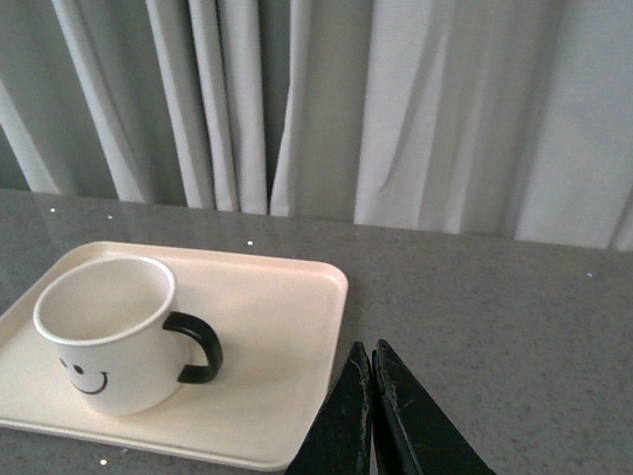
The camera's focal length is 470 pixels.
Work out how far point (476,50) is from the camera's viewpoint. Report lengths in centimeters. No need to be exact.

42 cm.

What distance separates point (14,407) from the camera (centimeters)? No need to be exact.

It's roughly 35 cm from the lens.

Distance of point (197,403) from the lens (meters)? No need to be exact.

Approximately 0.35 m.

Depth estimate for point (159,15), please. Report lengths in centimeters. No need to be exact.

About 47 cm from the camera.

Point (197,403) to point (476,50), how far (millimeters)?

385 mm

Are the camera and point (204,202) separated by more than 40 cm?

Yes.

